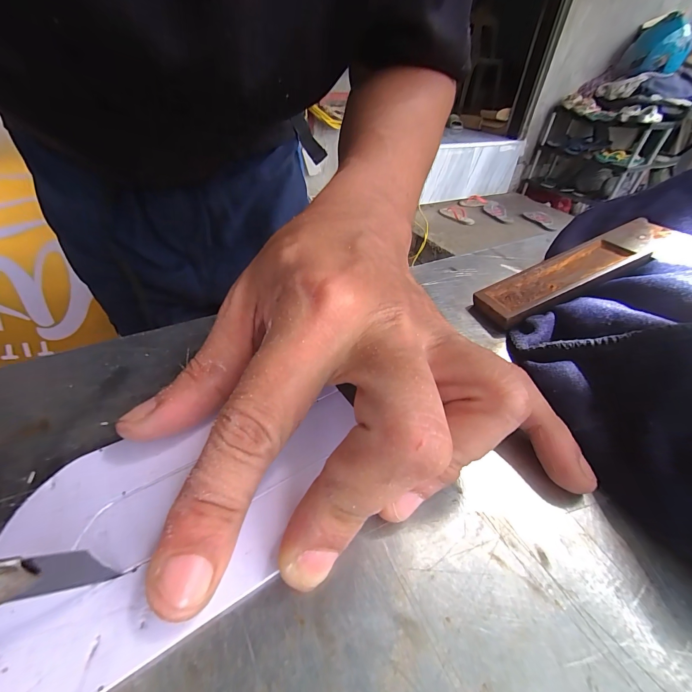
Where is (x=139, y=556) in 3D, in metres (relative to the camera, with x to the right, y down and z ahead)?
(-0.055, 0.056, 0.087)

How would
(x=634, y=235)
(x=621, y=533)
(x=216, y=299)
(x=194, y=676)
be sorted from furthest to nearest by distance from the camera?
(x=216, y=299) → (x=634, y=235) → (x=621, y=533) → (x=194, y=676)

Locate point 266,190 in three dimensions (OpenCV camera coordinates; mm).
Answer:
(-108, -213, 448)

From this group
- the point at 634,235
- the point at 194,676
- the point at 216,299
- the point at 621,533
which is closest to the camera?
the point at 194,676

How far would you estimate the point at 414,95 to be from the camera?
0.229 metres

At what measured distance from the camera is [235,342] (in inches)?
4.72

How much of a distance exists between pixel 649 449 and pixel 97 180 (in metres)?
0.516

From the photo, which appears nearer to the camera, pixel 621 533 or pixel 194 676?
pixel 194 676

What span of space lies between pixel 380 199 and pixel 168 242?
385 millimetres

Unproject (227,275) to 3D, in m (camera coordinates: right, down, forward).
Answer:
(-0.172, -0.102, 0.473)

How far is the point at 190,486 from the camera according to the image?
3.36 inches

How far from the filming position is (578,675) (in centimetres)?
7.5

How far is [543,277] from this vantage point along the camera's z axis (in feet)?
0.581

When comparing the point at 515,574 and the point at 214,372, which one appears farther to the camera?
the point at 214,372

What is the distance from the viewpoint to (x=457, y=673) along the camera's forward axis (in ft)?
0.246

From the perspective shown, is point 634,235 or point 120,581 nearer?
point 120,581

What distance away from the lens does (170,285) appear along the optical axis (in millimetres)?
455

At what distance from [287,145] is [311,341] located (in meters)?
0.453

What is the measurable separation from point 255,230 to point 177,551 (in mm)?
451

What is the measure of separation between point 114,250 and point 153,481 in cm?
42.5

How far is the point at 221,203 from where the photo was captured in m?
0.432

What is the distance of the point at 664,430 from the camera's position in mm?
95
